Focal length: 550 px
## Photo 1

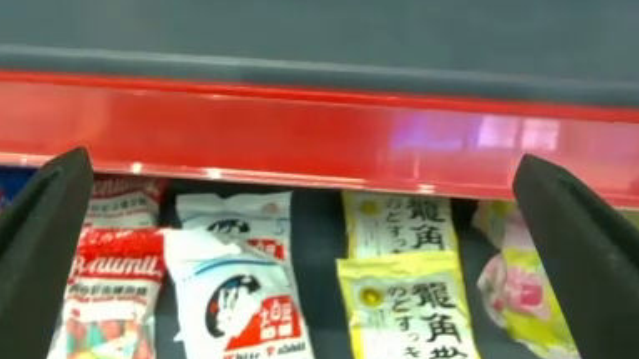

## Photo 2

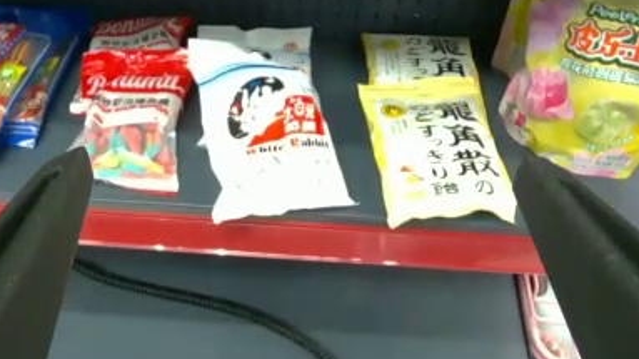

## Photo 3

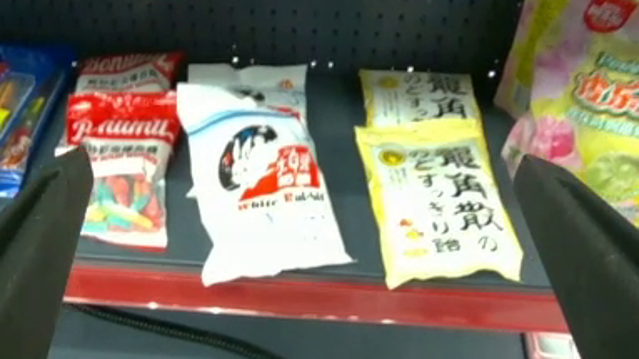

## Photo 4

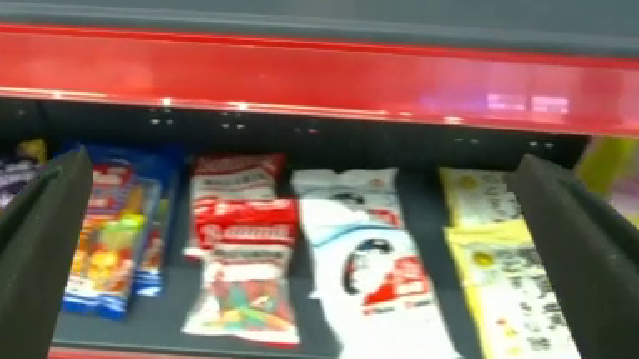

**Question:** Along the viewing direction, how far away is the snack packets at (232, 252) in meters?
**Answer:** It's roughly 0.637 m from the lens.

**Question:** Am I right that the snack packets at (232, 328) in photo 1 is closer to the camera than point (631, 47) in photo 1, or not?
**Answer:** No.

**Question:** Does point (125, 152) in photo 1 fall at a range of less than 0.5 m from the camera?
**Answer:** Yes.

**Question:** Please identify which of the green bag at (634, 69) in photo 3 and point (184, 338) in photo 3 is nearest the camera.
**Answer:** Pretty sure it's the green bag at (634, 69) in photo 3.

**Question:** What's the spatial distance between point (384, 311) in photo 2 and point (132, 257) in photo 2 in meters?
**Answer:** I'd say 0.427 m.

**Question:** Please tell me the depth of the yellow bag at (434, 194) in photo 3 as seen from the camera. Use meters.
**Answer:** Looks like 0.543 m.

